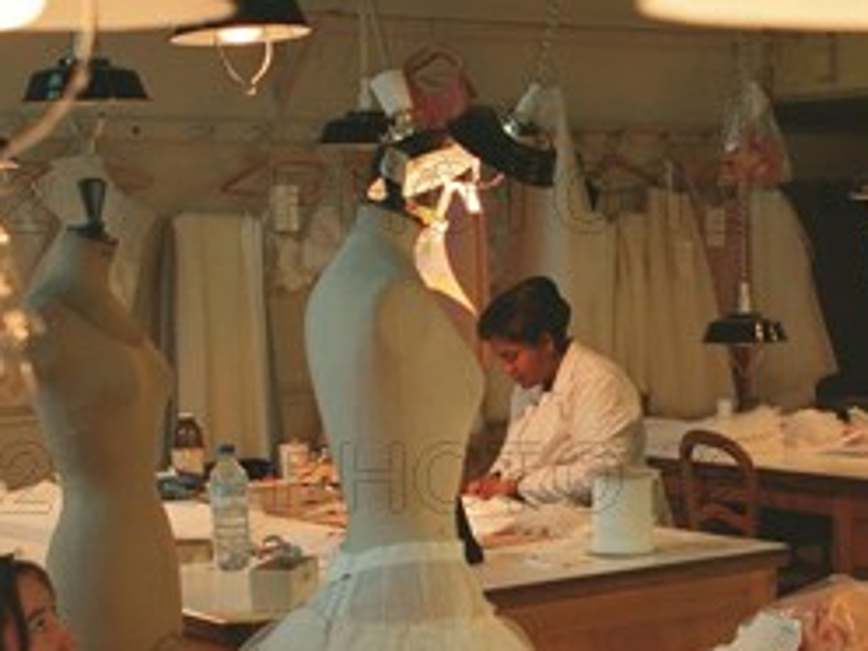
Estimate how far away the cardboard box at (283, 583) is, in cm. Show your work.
Endpoints: (247, 577), (318, 577)
Real size: about 15.1 cm
Size in pixels = 318 - 247 = 71 px
Focal length: about 2120 px
Distance = focal length * real size / size in pixels = 2120 * 15.1 / 71 = 450.9 cm
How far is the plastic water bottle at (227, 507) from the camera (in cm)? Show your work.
Endpoints: (225, 445), (234, 571)
Real size: about 30.0 cm
Size in pixels = sqrt((234 - 225)^2 + (571 - 445)^2) = 126 px
Distance = focal length * real size / size in pixels = 2120 * 30.0 / 126 = 504.8 cm
